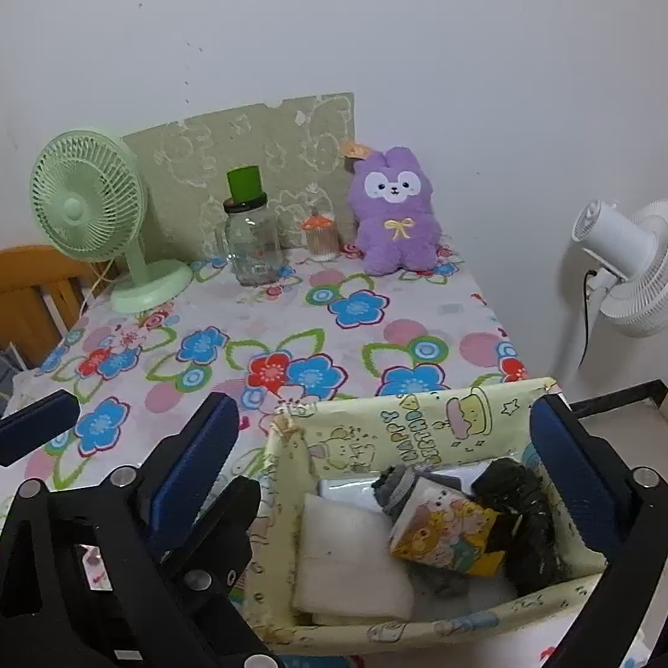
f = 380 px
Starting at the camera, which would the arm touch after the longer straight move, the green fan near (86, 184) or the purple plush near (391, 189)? The purple plush.
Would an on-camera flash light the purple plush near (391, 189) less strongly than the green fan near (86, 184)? Yes.
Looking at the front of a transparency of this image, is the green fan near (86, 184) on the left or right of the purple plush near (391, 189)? Left.
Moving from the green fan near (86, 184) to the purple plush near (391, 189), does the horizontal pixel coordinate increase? Yes.
